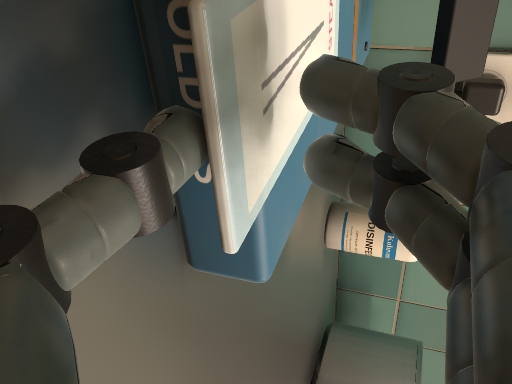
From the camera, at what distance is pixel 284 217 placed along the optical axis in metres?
0.201

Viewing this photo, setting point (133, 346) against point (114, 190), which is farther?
point (133, 346)

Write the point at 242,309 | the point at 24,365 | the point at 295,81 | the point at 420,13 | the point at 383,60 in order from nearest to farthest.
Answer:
the point at 24,365 → the point at 295,81 → the point at 242,309 → the point at 420,13 → the point at 383,60

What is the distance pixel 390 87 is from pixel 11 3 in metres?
0.085

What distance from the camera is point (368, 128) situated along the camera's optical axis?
107 millimetres

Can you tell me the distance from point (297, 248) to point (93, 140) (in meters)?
0.315

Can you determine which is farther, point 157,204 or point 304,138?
point 304,138

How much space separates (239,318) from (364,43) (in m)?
0.237

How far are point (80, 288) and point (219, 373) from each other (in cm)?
15.5

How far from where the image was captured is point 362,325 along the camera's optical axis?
2.611 ft

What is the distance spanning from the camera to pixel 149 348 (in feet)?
0.609

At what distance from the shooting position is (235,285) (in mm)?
276

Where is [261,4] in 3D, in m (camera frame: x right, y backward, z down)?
(0.001, -0.124, -0.050)

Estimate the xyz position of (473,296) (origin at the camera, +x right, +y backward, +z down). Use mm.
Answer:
(29, -62, 14)

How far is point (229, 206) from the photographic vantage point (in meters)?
0.124

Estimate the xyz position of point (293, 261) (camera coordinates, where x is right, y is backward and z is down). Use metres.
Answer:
(0.034, -0.422, 0.063)

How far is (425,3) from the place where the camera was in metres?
0.486

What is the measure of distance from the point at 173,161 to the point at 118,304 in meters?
0.074

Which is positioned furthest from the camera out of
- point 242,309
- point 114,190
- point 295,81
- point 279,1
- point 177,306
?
point 242,309

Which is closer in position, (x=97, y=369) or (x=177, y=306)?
(x=97, y=369)

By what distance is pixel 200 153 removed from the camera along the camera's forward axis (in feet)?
0.390

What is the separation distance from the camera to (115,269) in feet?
0.510

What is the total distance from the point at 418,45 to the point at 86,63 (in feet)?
1.516
